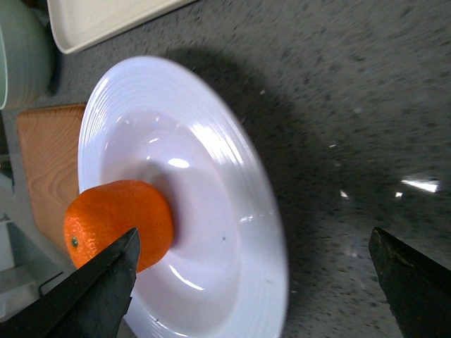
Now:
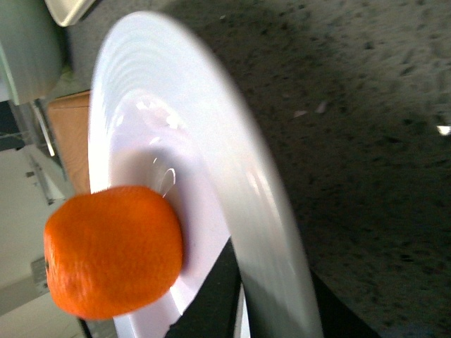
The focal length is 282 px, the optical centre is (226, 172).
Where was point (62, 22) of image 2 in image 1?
[65, 50]
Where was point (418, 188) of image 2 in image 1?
[286, 159]
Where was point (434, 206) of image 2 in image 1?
[292, 167]
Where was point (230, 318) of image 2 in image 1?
on the gripper
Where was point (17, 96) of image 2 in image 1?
[7, 101]
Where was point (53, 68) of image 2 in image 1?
[43, 83]
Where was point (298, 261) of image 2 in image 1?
on the gripper
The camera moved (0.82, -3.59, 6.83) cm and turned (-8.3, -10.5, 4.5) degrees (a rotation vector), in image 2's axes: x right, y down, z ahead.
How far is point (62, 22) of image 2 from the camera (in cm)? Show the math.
Same point in image 1: (65, 50)
Lens distortion: small
Without the rotation = (65, 50) rotated by (8.3, 10.5, -4.5) degrees = (109, 23)
Shift in x = 109 - 62 = 47 px
Pixels from centre = 109 - 226 = -117 px
Depth = (focal length * move right - pixels from centre * move ahead) / shift = (282 * 0.82 - (-117) * 6.83) / 47 = (231.24 - (-799.11)) / 47 = 1030.35 / 47 = 21.9 cm
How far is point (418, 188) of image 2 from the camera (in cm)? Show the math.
Same point in image 1: (286, 159)
Lens distortion: small
Without the rotation = (286, 159) rotated by (8.3, 10.5, -4.5) degrees = (342, 108)
Shift in y = 108 - 188 = -80 px
Pixels from centre = 108 - 172 = -64 px
Depth = (focal length * move down - pixels from centre * move ahead) / shift = (282 * (-3.59) - (-64) * 6.83) / (-80) = (-1012.38 - (-437.12)) / (-80) = -575.26 / (-80) = 7.2 cm
